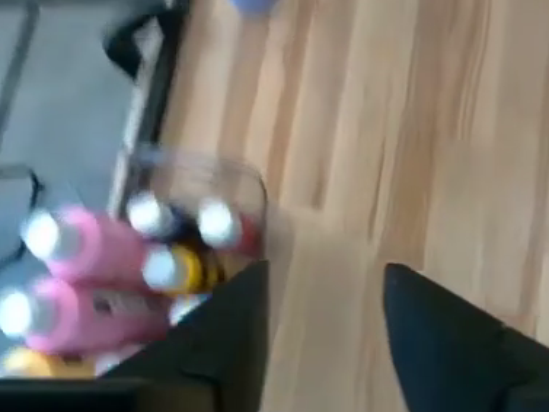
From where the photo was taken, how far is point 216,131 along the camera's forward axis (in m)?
0.476

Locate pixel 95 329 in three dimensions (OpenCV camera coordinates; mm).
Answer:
(-126, 87, 332)

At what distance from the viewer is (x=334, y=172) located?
1.401 feet

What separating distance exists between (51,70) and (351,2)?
5.248ft

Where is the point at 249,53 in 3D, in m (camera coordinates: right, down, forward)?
(-0.025, -0.157, 0.487)

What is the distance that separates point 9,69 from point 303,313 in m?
1.863

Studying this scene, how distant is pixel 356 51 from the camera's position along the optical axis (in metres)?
0.450

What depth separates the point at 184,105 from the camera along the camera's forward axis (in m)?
0.496

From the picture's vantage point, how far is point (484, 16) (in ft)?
1.372

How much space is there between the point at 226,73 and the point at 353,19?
13.7 centimetres

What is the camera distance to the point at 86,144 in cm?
161.7

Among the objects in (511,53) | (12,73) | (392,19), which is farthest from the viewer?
(12,73)

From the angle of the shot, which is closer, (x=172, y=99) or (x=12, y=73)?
(x=172, y=99)

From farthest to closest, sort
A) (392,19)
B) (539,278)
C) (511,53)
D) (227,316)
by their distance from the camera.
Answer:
(392,19)
(511,53)
(539,278)
(227,316)

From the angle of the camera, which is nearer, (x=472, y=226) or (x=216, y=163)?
(x=472, y=226)

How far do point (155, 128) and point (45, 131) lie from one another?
139.3cm

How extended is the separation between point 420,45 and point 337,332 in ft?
0.881

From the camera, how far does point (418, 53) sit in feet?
1.410

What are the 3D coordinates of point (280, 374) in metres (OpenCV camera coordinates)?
(0.005, 0.143, 0.398)

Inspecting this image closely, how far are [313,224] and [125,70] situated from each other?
0.284 metres

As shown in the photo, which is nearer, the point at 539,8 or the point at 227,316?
the point at 227,316

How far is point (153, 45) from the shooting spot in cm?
50.5

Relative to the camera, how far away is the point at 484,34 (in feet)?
1.359
